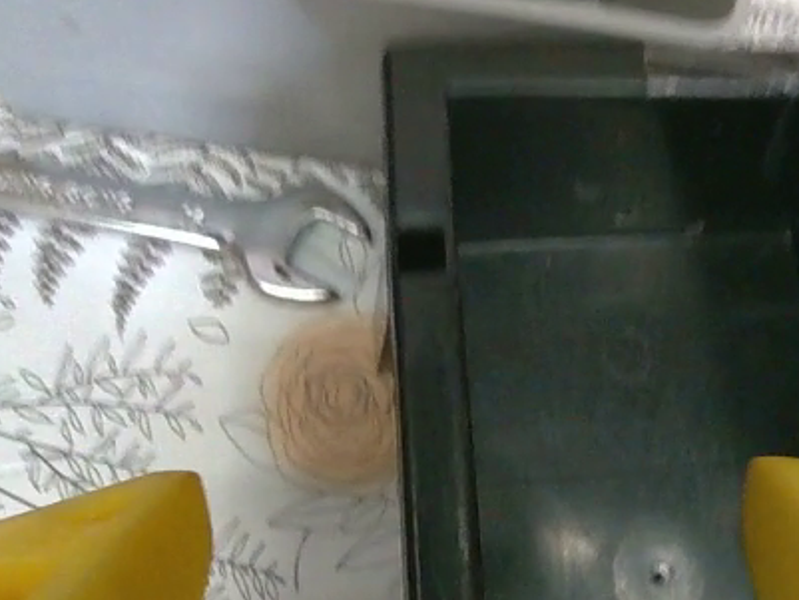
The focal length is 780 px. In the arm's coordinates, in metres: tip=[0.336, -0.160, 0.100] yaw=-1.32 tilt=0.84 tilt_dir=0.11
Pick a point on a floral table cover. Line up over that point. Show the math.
Floral table cover: pixel (8, 365)
Going straight down, the gripper lands at: (463, 504)
Error right in the picture ≈ -0.092 m
Error up in the picture ≈ 0.032 m
Picture right, in the arm's axes = (cos(yaw), sin(yaw)) = (cos(-1.32), sin(-1.32)) = (0.248, -0.969)
Picture up, in the arm's axes = (-sin(yaw), cos(yaw)) = (0.969, 0.248)
Move = error right × picture right + error up × picture up = -0.092 × (0.248, -0.969) + 0.032 × (0.969, 0.248) = (0.008, 0.097) m
Target = tip + move = (0.336, -0.160) + (0.008, 0.097) = (0.344, -0.063) m
Distance to move = √(0.008² + 0.097²) = 0.097 m
Lined up to begin with (within 0.02 m)? 0.097 ≥ 0.02, so no
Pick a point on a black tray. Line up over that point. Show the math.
Black tray: pixel (670, 276)
Going straight down, the gripper lands at: (463, 504)
Error right in the picture ≈ 0.064 m
Error up in the picture ≈ 0.057 m
Picture right, in the arm's axes = (cos(yaw), sin(yaw)) = (cos(-1.32), sin(-1.32)) = (0.248, -0.969)
Picture up, in the arm's axes = (-sin(yaw), cos(yaw)) = (0.969, 0.248)
Move = error right × picture right + error up × picture up = 0.064 × (0.248, -0.969) + 0.057 × (0.969, 0.248) = (0.071, -0.048) m
Target = tip + move = (0.336, -0.160) + (0.071, -0.048) = (0.407, -0.208) m
Distance to move = √(0.071² + (-0.048)²) = 0.086 m
Lined up to begin with (within 0.02 m)? 0.086 ≥ 0.02, so no
